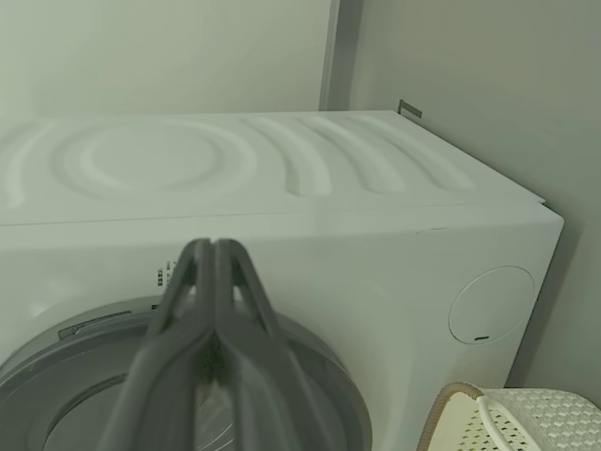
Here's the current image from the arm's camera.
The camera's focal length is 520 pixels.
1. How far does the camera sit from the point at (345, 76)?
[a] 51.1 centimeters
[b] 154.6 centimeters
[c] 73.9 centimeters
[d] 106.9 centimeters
d
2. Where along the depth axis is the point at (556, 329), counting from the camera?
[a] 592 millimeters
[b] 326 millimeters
a
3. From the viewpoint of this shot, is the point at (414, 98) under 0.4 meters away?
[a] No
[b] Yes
a
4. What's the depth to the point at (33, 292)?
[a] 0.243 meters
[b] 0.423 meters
b
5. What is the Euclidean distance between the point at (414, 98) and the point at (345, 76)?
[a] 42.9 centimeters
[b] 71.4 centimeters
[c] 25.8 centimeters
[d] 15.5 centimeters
c
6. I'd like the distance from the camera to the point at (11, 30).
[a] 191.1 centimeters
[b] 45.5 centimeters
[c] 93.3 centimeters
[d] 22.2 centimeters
c
